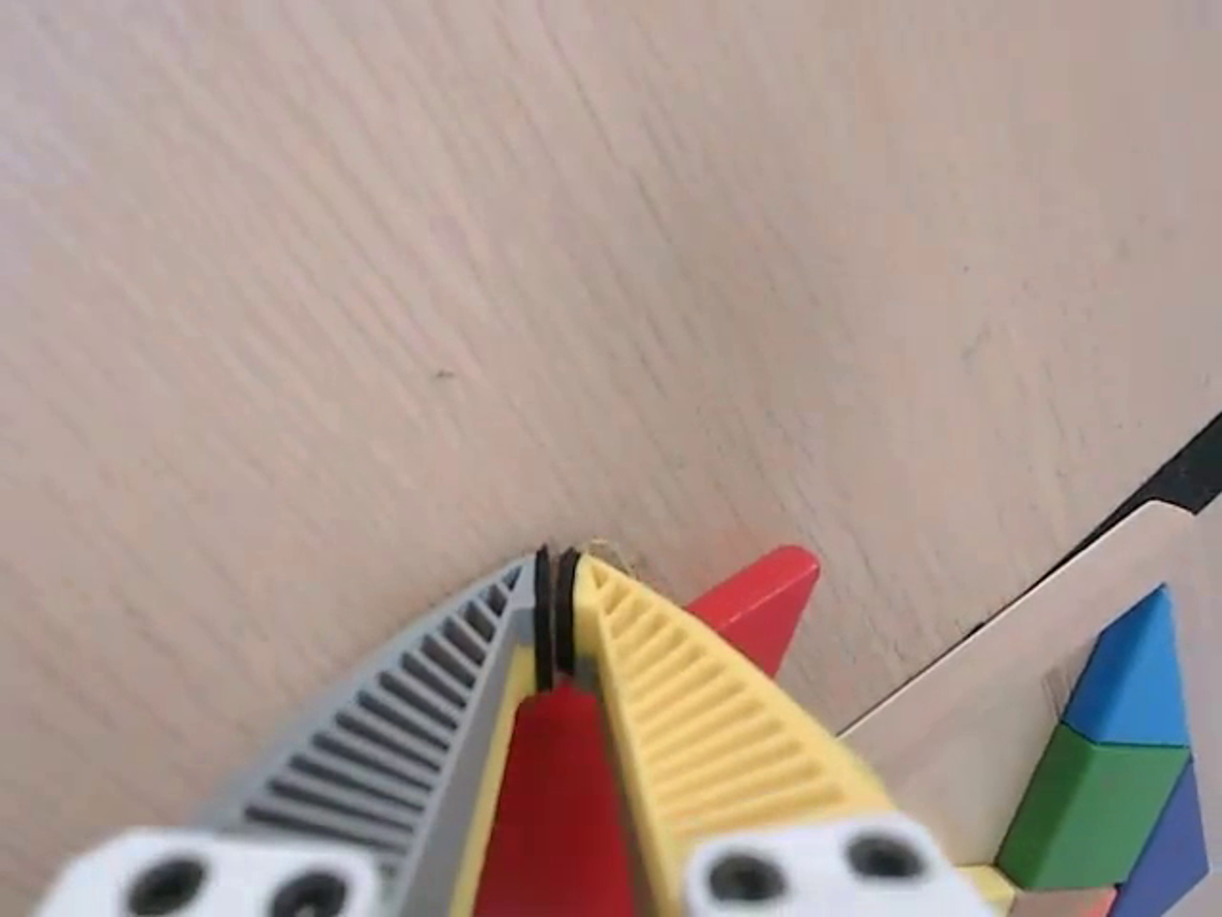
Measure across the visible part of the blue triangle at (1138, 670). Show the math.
Physical span ~ 2.2 cm
Opposite edges: (1078, 678), (1177, 666)
Span in pixels = sqrt((1177 - 1078)**2 + (678 - 666)**2) = 100 px
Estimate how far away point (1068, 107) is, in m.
0.145
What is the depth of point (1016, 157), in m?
0.143
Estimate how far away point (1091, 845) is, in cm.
18.5
